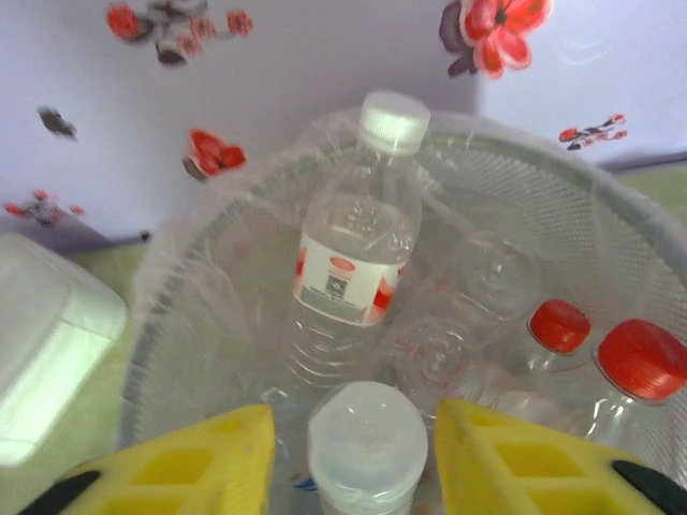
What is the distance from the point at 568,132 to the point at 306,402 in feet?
1.289

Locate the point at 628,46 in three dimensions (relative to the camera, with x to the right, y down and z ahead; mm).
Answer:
(242, -182, 355)

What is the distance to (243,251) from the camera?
254 millimetres

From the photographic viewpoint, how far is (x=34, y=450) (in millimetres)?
534

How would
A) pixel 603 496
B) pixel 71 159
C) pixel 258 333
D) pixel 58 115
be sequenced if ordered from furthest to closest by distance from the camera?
pixel 71 159 → pixel 58 115 → pixel 258 333 → pixel 603 496

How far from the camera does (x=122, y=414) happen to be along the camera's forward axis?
0.665 feet

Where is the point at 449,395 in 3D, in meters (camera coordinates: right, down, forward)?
(0.061, 0.081, 0.246)

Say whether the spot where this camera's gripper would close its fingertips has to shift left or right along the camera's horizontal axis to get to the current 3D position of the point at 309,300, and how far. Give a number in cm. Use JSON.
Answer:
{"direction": "left", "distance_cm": 2.4}

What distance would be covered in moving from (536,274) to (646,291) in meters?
0.063

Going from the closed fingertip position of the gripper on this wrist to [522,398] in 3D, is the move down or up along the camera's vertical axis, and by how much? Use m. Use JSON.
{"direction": "down", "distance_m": 0.040}

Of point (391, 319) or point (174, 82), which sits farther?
point (174, 82)

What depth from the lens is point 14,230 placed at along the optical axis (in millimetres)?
650

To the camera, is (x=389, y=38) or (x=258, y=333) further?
(x=389, y=38)

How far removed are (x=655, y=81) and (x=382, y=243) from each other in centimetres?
35.1

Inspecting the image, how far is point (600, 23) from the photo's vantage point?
338 millimetres

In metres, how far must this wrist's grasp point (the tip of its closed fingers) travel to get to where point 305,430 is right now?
0.166

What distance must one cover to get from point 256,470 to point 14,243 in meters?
0.675

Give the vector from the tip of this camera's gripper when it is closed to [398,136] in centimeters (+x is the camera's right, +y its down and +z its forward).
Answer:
(2.3, -9.3, 10.2)

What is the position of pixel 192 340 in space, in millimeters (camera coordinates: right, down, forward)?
(-88, 47, 238)

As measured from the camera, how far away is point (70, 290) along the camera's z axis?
0.514 meters

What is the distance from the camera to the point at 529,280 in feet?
0.793

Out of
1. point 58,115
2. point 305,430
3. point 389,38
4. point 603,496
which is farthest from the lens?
point 58,115

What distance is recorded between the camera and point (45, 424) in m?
0.530

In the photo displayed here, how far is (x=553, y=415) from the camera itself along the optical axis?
0.212 m

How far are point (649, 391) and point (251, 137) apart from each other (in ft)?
1.376

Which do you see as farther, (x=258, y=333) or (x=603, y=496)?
(x=258, y=333)

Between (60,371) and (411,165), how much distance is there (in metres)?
0.529
